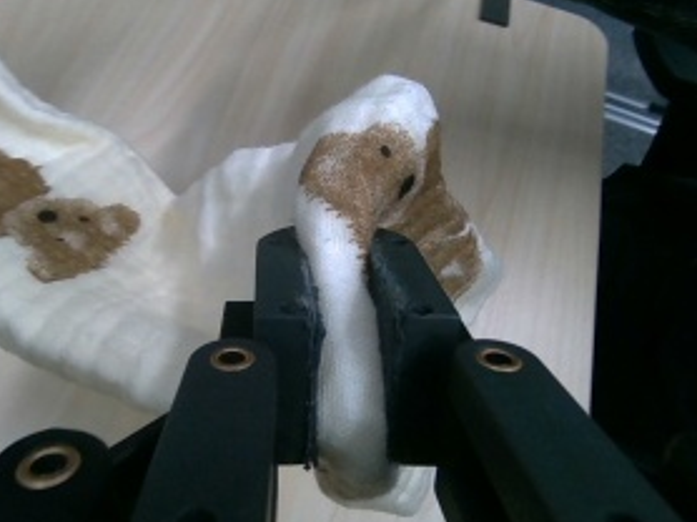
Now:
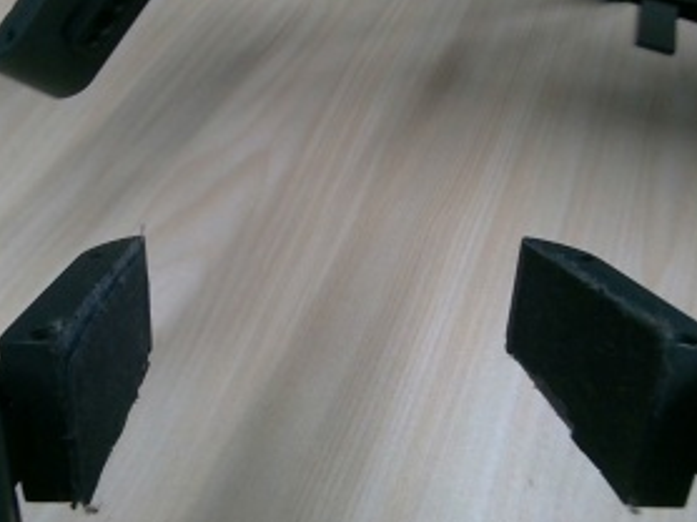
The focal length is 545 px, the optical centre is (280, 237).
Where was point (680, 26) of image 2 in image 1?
[514, 2]
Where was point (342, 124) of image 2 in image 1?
[247, 102]
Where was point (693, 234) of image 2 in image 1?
[512, 171]
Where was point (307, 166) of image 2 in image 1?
[222, 140]
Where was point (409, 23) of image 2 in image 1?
[298, 9]
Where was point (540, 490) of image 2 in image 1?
hidden
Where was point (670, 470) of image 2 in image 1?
on the gripper
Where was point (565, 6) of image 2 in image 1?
out of view
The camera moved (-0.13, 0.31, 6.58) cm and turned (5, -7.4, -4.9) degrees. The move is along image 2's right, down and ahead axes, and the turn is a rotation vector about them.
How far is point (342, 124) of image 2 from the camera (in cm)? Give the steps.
In image 1: (247, 102)
Lens distortion: small
Without the rotation = (247, 102) rotated by (-5, 7.4, 4.9) degrees = (327, 152)
Disparity in y = 152 - 124 = 28 px
Pixels from centre = 152 - 237 = -85 px
Depth = (focal length * move down - pixels from centre * move ahead) / disparity = (545 * 0.31 - (-85) * 6.58) / 28 = (168.95 - (-559.3)) / 28 = 728.25 / 28 = 26.0 cm
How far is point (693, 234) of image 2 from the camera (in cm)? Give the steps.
In image 1: (512, 171)
Lens distortion: small
Without the rotation = (512, 171) rotated by (-5, 7.4, 4.9) degrees = (602, 240)
Disparity in x = 602 - 693 = -91 px
Pixels from centre = 602 - 280 = 322 px
Depth = (focal length * move right - pixels from centre * move ahead) / disparity = (545 * (-0.13) - 322 * 6.58) / (-91) = (-70.85 - 2118.76) / (-91) = -2189.61 / (-91) = 24.1 cm
